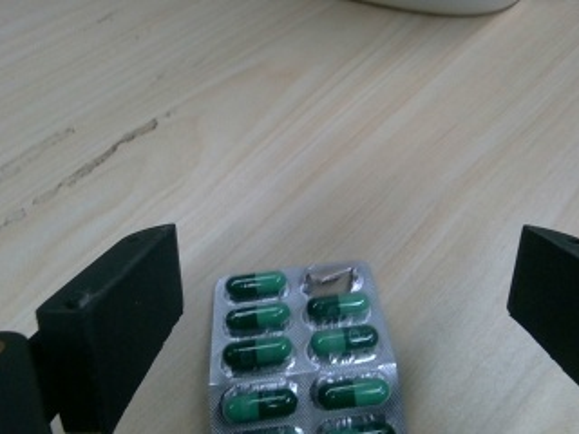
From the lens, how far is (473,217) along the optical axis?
0.511ft

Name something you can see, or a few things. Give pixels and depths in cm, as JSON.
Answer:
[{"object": "pills", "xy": [299, 348], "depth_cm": 12.6}]

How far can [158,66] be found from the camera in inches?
7.85

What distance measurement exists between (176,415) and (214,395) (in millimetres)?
18

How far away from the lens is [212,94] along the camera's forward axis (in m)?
0.189

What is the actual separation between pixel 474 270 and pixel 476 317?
18 mm

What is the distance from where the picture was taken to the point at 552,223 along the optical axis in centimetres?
15.3

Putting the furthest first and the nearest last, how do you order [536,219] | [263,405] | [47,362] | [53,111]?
[53,111]
[536,219]
[263,405]
[47,362]

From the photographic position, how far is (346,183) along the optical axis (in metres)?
0.166

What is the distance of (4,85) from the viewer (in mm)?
197

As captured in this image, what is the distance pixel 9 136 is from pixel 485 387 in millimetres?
219

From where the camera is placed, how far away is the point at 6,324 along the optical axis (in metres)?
0.142

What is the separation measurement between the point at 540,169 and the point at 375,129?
0.243ft

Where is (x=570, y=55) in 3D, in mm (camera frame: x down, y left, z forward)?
(-85, -148, 196)

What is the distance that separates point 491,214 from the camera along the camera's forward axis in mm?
156

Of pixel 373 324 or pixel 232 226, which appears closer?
pixel 373 324

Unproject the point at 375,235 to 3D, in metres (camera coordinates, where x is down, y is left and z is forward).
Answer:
(0.008, -0.034, 0.155)

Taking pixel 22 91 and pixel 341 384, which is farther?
pixel 22 91
